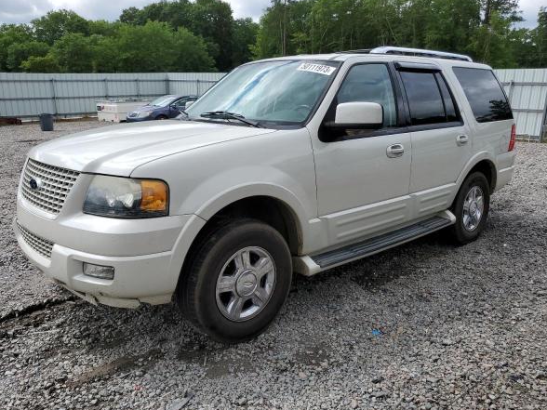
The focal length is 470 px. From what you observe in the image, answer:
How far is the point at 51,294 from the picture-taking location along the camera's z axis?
13.0 ft

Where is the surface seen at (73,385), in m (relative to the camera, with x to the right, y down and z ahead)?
(-1.19, 1.07, 2.81)

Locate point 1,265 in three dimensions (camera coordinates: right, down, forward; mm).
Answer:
(-2662, 591, 4596)

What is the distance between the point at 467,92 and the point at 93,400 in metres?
4.52

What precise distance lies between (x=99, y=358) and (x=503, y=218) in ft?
18.0

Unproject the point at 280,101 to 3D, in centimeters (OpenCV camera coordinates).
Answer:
(5, -81, 371)

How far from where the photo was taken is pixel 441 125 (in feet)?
15.0

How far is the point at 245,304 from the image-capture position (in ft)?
10.7

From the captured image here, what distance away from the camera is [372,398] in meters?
2.73

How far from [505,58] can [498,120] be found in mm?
41047

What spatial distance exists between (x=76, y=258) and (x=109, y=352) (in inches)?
32.5

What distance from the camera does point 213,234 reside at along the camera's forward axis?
2.96 metres

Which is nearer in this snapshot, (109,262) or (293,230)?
(109,262)

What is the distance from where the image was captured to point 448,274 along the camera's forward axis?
14.8 feet

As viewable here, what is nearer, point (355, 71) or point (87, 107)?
point (355, 71)

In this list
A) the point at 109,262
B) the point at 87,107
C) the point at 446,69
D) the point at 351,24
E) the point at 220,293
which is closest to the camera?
the point at 109,262

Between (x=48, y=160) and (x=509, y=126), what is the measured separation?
197 inches

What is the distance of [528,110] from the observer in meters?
15.6

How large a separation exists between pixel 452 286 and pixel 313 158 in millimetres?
1902

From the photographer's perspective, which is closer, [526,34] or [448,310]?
[448,310]

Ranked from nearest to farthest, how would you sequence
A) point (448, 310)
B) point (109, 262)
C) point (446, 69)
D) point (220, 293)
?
point (109, 262) → point (220, 293) → point (448, 310) → point (446, 69)

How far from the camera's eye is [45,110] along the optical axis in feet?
81.0

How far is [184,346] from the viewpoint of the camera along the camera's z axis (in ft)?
10.6
